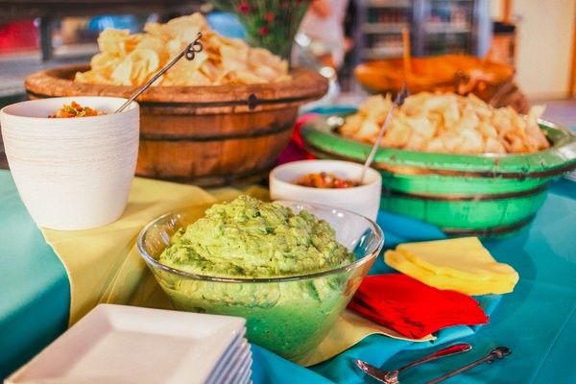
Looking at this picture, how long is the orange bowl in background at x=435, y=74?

0.33 m.

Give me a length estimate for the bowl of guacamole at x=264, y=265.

0.24 m.

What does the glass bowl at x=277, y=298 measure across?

0.22 m.

